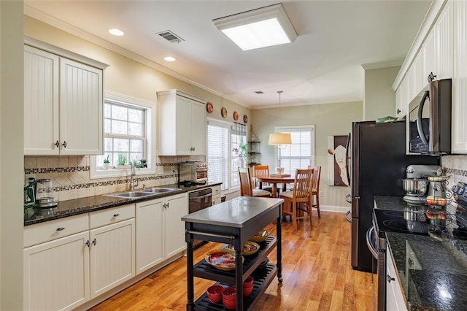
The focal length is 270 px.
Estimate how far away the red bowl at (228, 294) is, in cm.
211.9
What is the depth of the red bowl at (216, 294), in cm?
218.9
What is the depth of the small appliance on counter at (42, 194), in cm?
226.8
